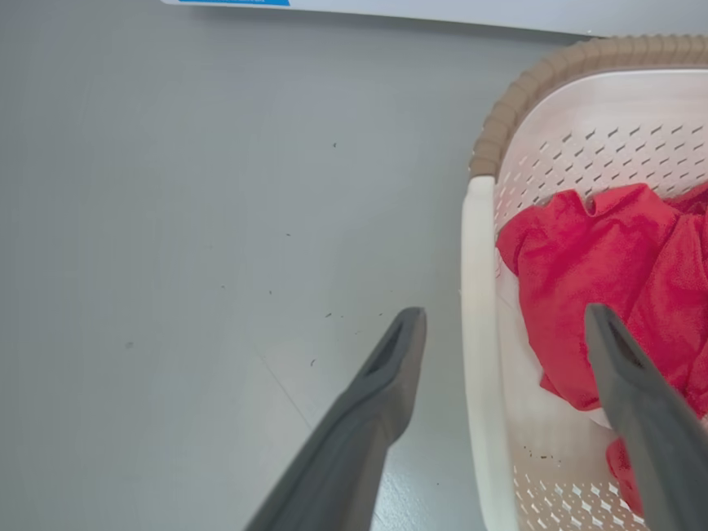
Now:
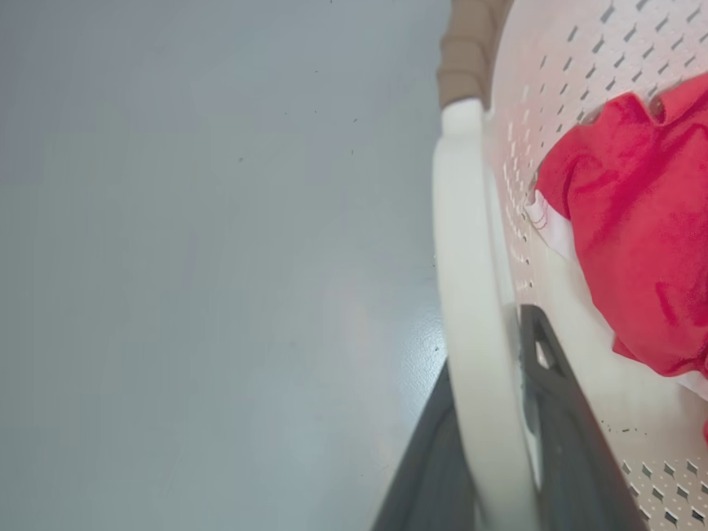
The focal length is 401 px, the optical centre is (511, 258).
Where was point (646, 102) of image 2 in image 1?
[583, 198]
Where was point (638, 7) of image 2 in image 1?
[586, 138]
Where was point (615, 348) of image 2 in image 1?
[542, 383]
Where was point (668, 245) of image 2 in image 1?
[590, 304]
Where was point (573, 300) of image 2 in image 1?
[514, 342]
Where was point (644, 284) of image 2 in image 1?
[570, 332]
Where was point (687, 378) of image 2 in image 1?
[596, 414]
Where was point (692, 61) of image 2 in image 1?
[616, 177]
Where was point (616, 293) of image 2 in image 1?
[548, 337]
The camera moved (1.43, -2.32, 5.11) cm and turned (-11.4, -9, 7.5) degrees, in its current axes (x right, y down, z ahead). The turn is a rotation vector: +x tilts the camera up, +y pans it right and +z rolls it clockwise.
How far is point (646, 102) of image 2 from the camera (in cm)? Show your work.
In image 1: (583, 198)
Lens distortion: small
Without the rotation = (583, 198) rotated by (11.4, 9, -7.5) degrees = (642, 94)
Parallax in y = 94 - 102 = -8 px, too small to triangulate
Depth by eye ≈ 19.0 cm
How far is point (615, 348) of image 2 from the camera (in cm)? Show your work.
In image 1: (542, 383)
Lens distortion: small
Without the rotation = (542, 383) rotated by (11.4, 9, -7.5) degrees = (615, 293)
Parallax in y = 293 - 348 = -55 px
Pixels from centre = 293 - 258 = 35 px
Depth = (focal length · move down - pixels from centre · move ahead) / parallax = (401 · (-2.32) - 35 · 5.11) / (-55) = (-930.32 - 178.85) / (-55) = -1109.17 / (-55) = 20.2 cm
